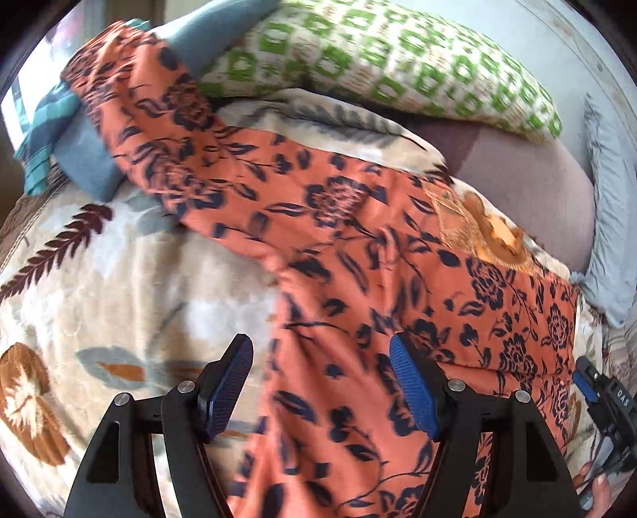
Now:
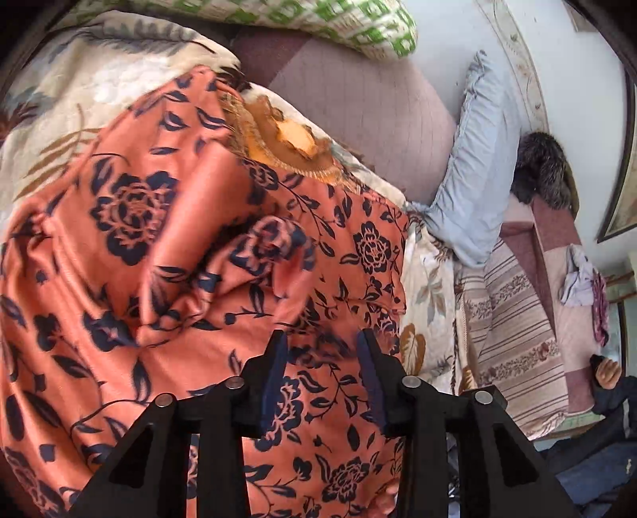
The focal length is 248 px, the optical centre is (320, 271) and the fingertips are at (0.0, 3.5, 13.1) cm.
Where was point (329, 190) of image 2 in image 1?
[531, 280]
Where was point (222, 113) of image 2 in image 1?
[454, 212]
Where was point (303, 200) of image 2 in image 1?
[519, 293]
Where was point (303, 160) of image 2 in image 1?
[512, 255]
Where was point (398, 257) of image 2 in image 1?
[571, 332]
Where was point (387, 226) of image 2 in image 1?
[565, 305]
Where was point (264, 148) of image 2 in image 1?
[486, 248]
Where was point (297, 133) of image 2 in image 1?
[502, 228]
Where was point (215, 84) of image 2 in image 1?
[439, 183]
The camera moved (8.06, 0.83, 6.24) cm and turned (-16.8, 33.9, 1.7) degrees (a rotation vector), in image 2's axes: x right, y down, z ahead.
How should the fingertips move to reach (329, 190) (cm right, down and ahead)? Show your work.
In image 1: (531, 280)
Lens distortion: too large to triangulate
Estimated depth ≈ 26.4 cm
Right of the camera ≈ 1.0 cm
Down from the camera ≈ -9.0 cm
Offset = (right, down, depth) - fingertips = (1.0, -9.0, 26.4) - (0.0, 3.5, 13.1) = (1.0, -12.5, 13.3) cm
Would closing now pinch that exact spot? no
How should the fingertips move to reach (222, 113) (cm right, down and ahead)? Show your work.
In image 1: (454, 212)
Lens distortion: too large to triangulate
Estimated depth ≈ 16.8 cm
Right of the camera ≈ -8.4 cm
Down from the camera ≈ -13.5 cm
Offset = (right, down, depth) - fingertips = (-8.4, -13.5, 16.8) - (0.0, 3.5, 13.1) = (-8.4, -17.0, 3.7) cm
Would closing now pinch that exact spot? no
